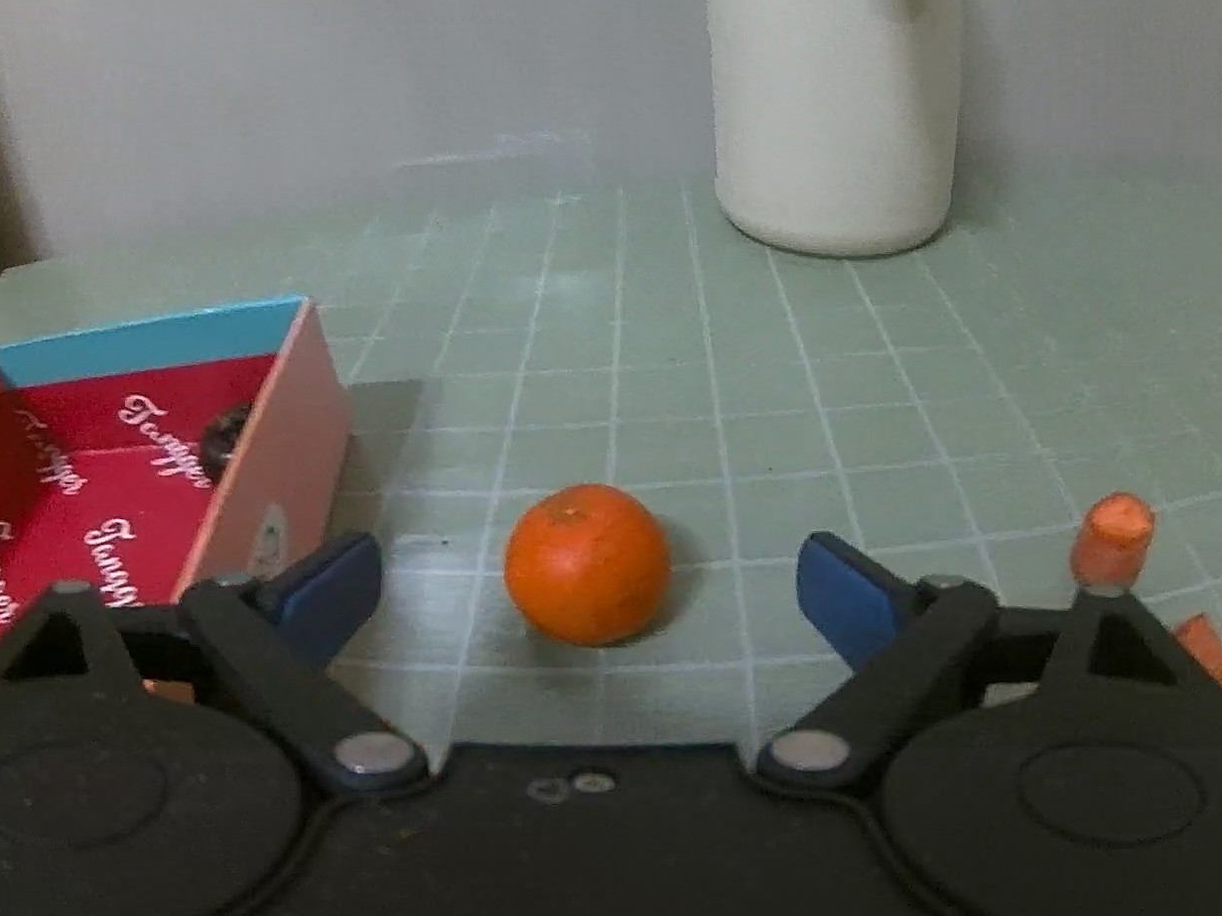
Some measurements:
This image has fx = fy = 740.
Input: When adding a border on one side to centre the red box @ (67, 485), which side is left without a border, right or left?
A: left
B: right
Output: B
Input: Which side of centre, left or right, is the only one the part of the red box @ (67, 485) is present in?
A: left
B: right
Output: A
